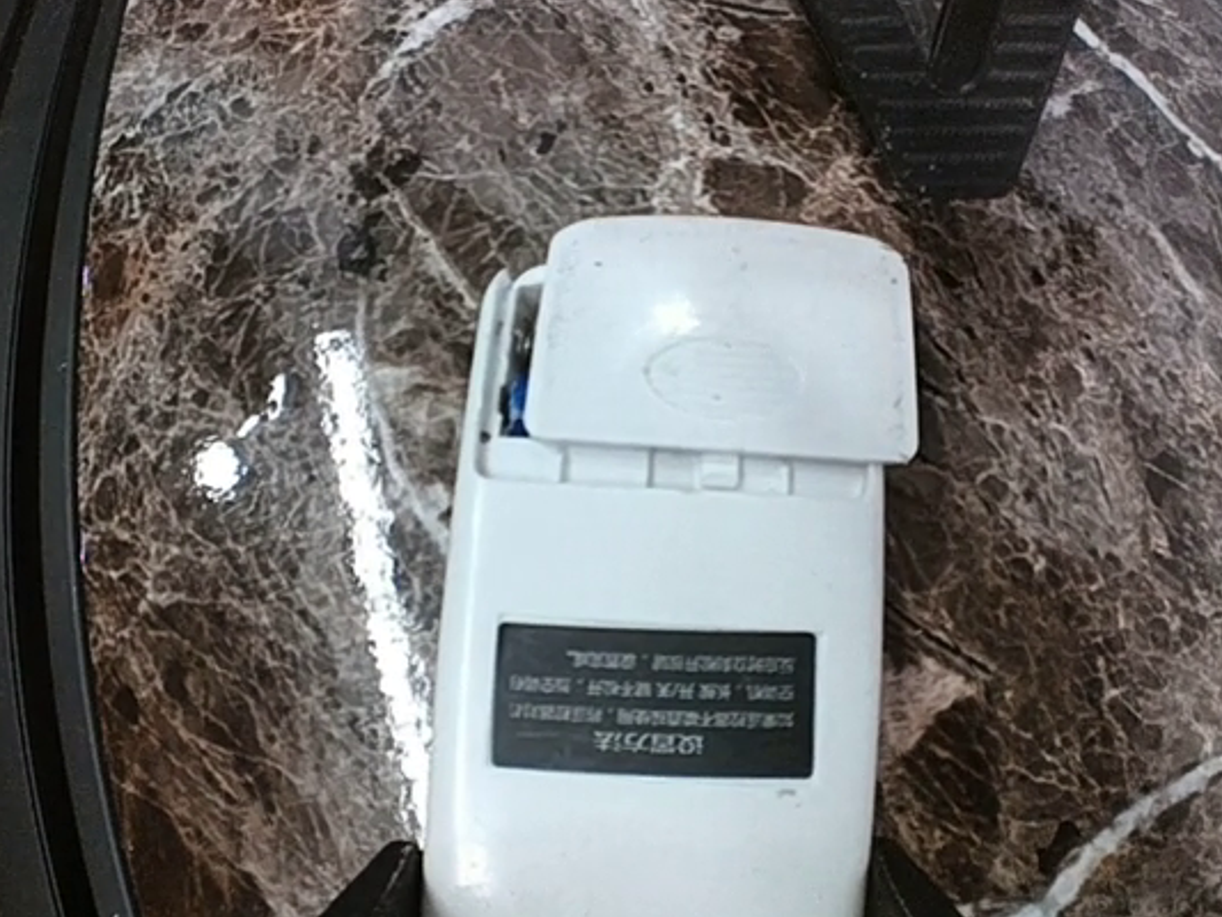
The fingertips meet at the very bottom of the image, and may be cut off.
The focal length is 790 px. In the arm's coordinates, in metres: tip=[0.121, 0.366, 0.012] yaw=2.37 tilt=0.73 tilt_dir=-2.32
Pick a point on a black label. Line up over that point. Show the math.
Black label: at (590, 698)
Spot straight below the gripper: (639, 882)
Offset right in the image ≈ -0.005 m
Offset up in the image ≈ 0.024 m
Image right, in the arm's axes = (cos(yaw), sin(yaw)) = (cos(2.37), sin(2.37)) = (-0.717, 0.697)
Image up, in the arm's axes = (-sin(yaw), cos(yaw)) = (-0.697, -0.717)
Move = offset right × image right + offset up × image up = -0.005 × (-0.717, 0.697) + 0.024 × (-0.697, -0.717) = (-0.013, -0.021) m
Target = tip + move = (0.121, 0.366) + (-0.013, -0.021) = (0.108, 0.345) m
Length of the move = √((-0.013)² + (-0.021)²) = 0.025 m
Lined up before the move (within 0.02 m)? 0.025 ≥ 0.02, so no
